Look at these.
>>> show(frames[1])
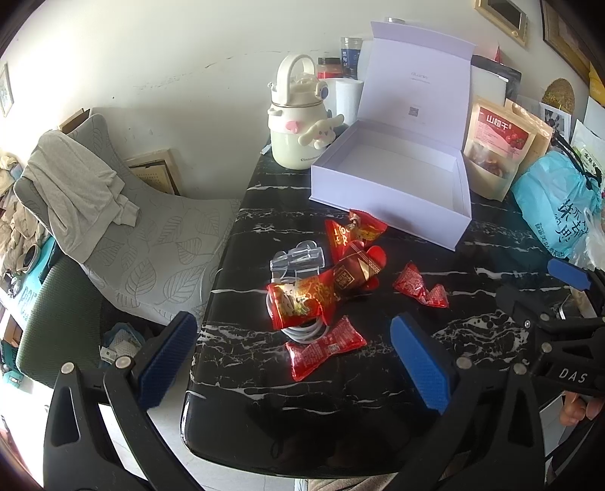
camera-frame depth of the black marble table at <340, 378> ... 18 centimeters
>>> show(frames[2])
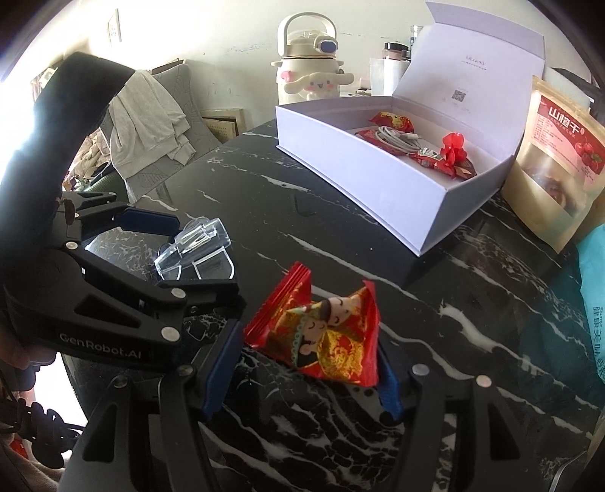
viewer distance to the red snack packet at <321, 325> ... 10 centimeters
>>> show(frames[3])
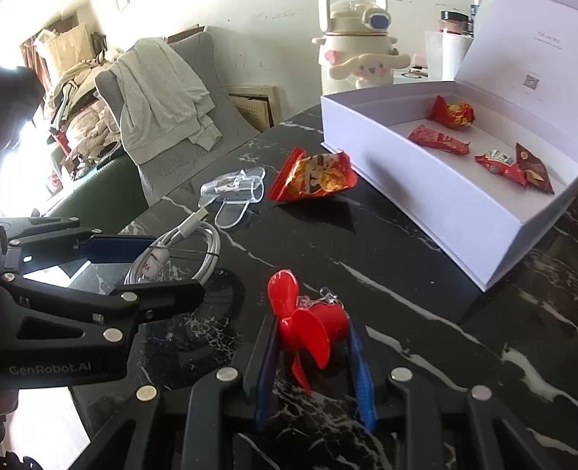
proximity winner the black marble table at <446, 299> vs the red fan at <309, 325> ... The red fan
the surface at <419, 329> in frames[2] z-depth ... 12 centimeters
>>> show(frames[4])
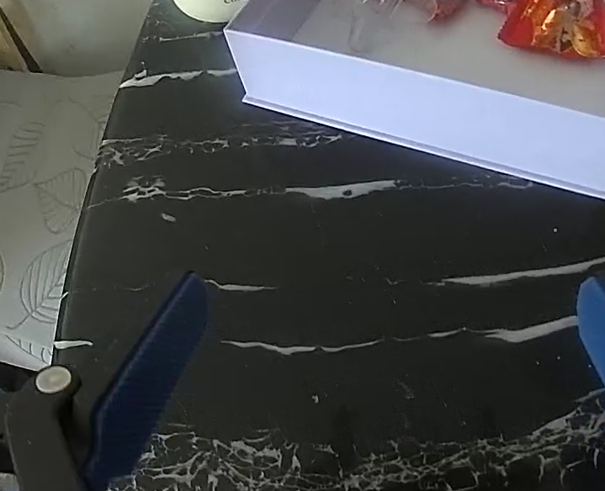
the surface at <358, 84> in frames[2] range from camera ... 49 centimeters
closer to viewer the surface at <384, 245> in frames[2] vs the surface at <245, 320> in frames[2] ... The surface at <245, 320> in frames[2]
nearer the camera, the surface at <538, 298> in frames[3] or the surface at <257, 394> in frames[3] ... The surface at <257, 394> in frames[3]
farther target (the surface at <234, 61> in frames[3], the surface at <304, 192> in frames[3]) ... The surface at <234, 61> in frames[3]
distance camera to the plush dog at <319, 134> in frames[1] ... 32 centimeters
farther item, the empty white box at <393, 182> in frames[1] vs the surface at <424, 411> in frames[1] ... The empty white box at <393, 182> in frames[1]
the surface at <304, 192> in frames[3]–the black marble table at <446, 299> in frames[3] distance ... 13 centimeters
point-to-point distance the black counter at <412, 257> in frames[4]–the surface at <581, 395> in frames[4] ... 11 centimeters
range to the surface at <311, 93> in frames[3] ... 77 centimeters
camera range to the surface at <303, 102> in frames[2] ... 25 centimeters
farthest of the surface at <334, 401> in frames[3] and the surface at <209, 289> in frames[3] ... The surface at <209, 289> in frames[3]
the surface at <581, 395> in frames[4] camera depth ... 20 centimeters
